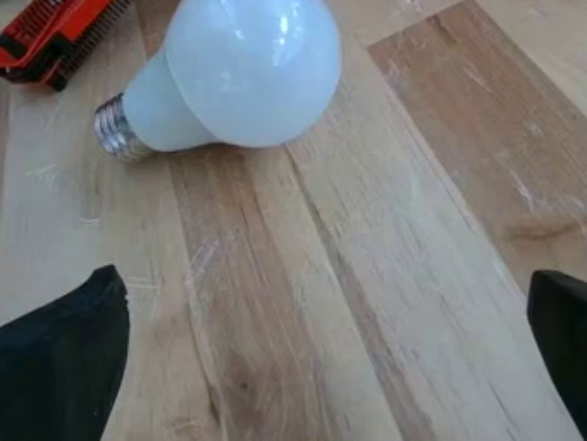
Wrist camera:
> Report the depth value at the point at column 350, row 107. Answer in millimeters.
199 mm
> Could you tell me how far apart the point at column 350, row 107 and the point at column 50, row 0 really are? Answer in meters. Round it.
0.16 m
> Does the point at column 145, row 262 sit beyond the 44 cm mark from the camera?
No
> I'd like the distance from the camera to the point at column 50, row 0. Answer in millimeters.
253 mm
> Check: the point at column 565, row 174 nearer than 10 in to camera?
Yes
